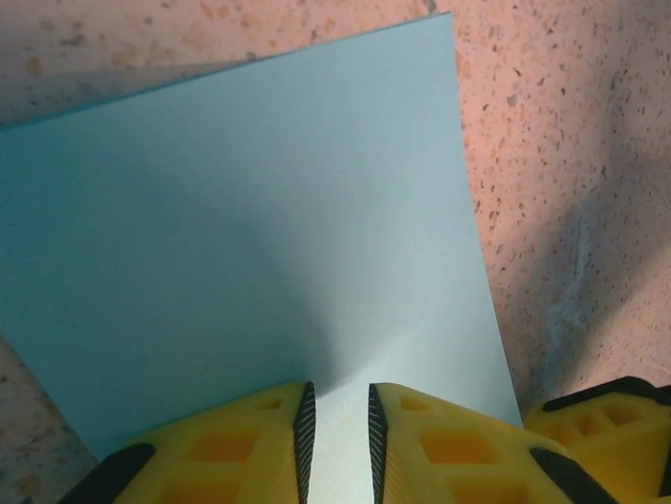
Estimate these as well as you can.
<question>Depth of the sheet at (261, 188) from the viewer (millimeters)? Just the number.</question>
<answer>75</answer>
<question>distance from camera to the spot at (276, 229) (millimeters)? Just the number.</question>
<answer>79</answer>
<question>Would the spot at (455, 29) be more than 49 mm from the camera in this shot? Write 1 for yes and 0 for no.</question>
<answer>1</answer>
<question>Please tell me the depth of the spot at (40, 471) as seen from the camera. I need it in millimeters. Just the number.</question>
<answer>64</answer>
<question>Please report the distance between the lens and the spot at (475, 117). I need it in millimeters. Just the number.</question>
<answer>105</answer>
